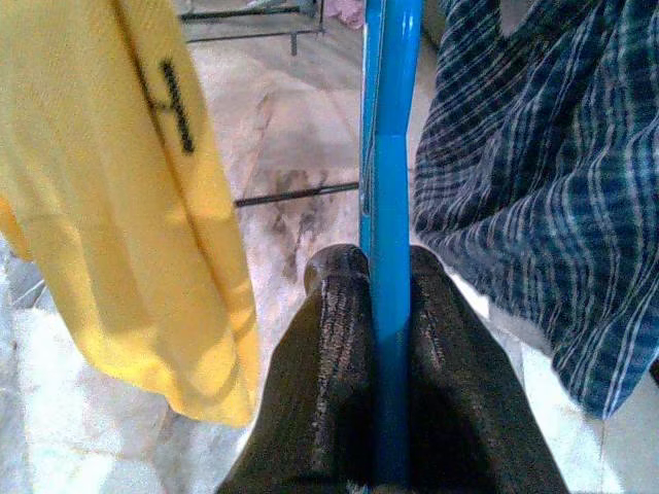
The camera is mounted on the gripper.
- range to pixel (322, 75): 48 in
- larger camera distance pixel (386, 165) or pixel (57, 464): Pixel (57, 464)
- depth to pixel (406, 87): 3 in
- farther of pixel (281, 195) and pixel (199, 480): Pixel (281, 195)
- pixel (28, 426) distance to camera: 26 in
